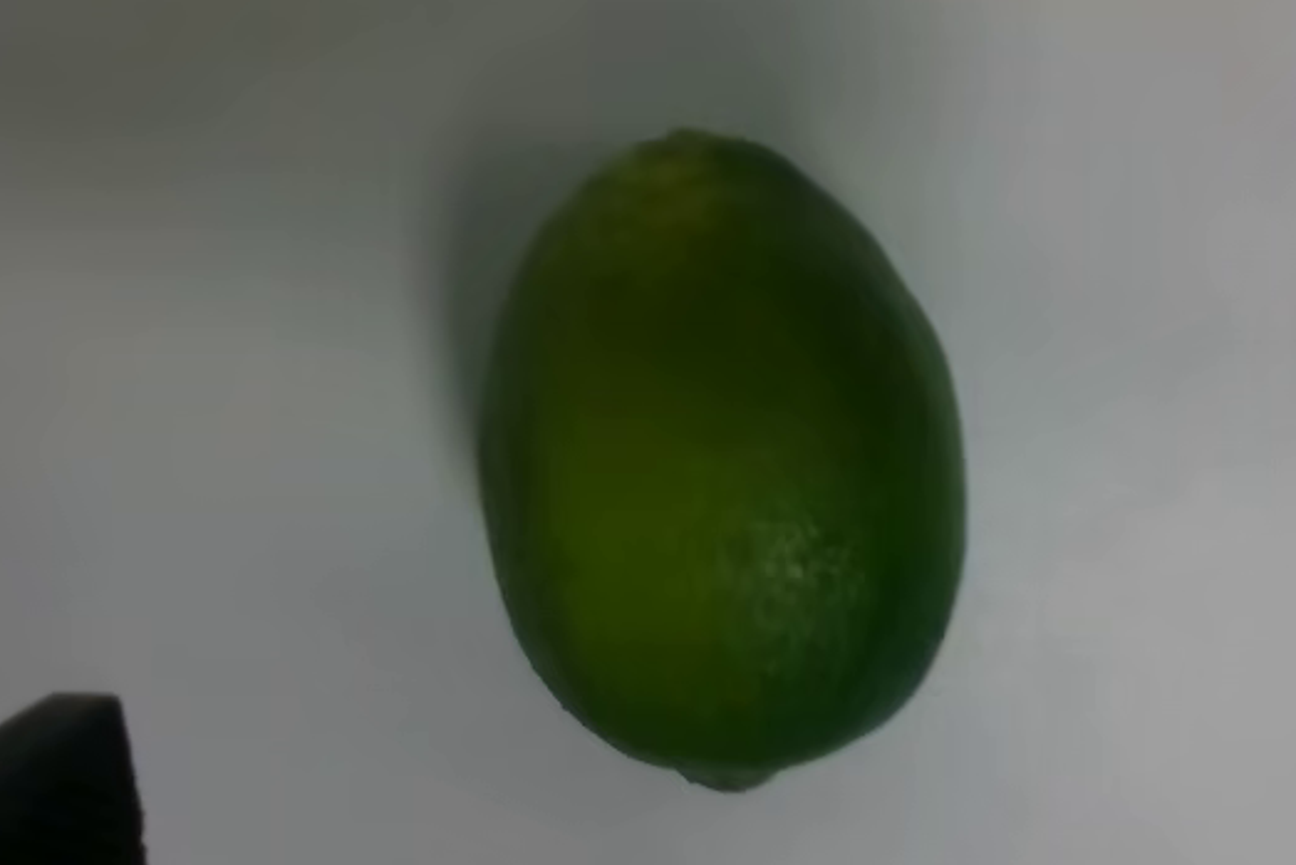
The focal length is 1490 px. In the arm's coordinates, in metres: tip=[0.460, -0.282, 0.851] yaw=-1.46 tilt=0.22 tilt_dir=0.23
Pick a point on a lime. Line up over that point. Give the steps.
Lime: pixel (724, 457)
Where the gripper would land: (792, 628)
Gap right in the image ≈ -0.007 m
Gap up in the image ≈ 0.020 m
Image right, in the arm's axes = (cos(yaw), sin(yaw)) = (cos(-1.46), sin(-1.46)) = (0.111, -0.994)
Image up, in the arm's axes = (-sin(yaw), cos(yaw)) = (0.994, 0.111)
Move = gap right · image right + gap up · image up = -0.007 · (0.111, -0.994) + 0.020 · (0.994, 0.111) = (0.019, 0.009) m
Target = tip + move = (0.460, -0.282) + (0.019, 0.009) = (0.479, -0.273) m
Distance to move = √(0.019² + 0.009²) = 0.021 m
Already lined up (within 0.02 m)? 0.021 ≥ 0.02, so no
